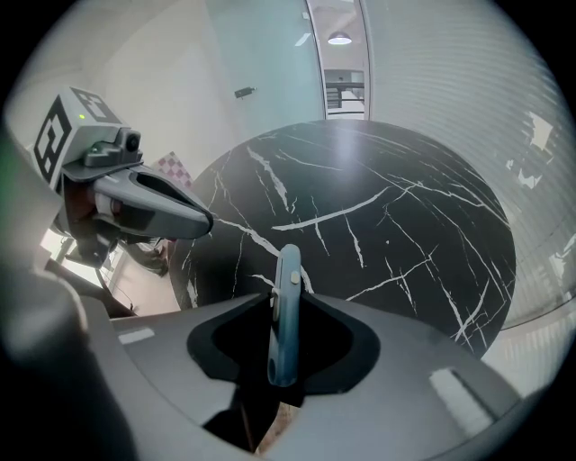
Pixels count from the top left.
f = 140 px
The spot at pixel (342, 209) sits 16.4 centimetres from the camera.
From the lens, the spot at pixel (314, 154) is about 28.0 centimetres away.
The spot at pixel (348, 165) is at a depth of 22.9 centimetres.
The distance from the spot at pixel (348, 165) to the spot at pixel (227, 212) is 23.2 centimetres.
Of the spot at pixel (181, 219) and the spot at pixel (265, 284), the lower depth value goes to the spot at pixel (181, 219).
